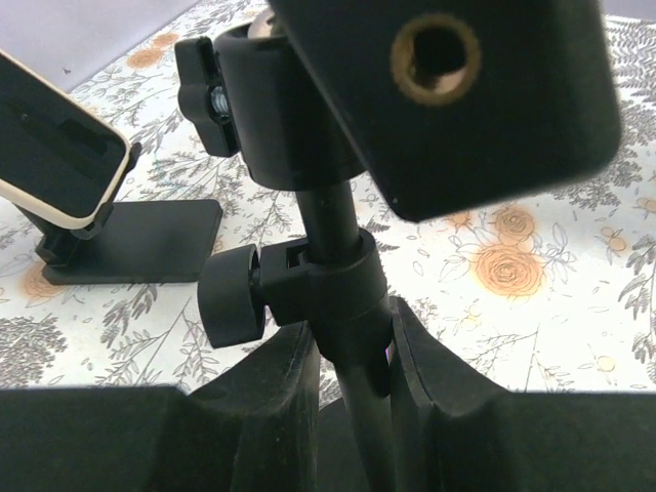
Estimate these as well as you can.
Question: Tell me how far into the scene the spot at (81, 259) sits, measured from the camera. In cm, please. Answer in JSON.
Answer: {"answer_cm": 32.2}

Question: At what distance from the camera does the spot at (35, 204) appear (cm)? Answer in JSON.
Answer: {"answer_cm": 24.3}

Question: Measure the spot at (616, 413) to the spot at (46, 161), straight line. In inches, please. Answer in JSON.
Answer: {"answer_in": 11.4}

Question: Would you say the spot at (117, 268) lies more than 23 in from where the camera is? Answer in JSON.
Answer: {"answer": false}

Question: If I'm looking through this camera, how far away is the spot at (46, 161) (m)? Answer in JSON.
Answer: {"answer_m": 0.254}

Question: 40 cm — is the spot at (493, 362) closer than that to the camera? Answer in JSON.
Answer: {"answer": true}

